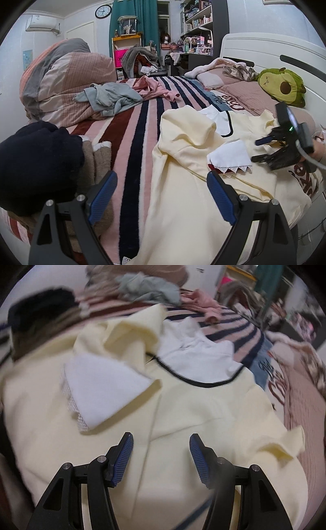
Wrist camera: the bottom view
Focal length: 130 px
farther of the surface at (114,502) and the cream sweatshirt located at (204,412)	the cream sweatshirt located at (204,412)
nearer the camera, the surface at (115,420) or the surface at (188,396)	the surface at (115,420)
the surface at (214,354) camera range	232 mm
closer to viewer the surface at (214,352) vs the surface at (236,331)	the surface at (214,352)
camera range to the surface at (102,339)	175 mm
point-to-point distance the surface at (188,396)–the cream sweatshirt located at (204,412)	32 mm
